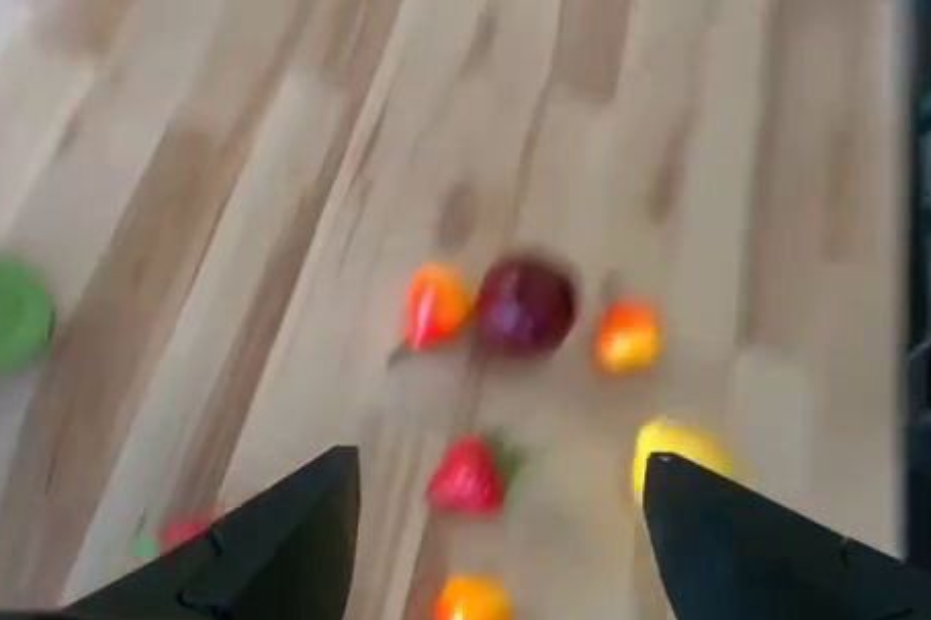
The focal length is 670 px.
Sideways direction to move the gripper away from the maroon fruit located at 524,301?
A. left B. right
A.
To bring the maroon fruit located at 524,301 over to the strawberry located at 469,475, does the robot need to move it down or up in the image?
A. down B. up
A.
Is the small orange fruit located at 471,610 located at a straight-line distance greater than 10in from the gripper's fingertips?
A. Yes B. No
B.
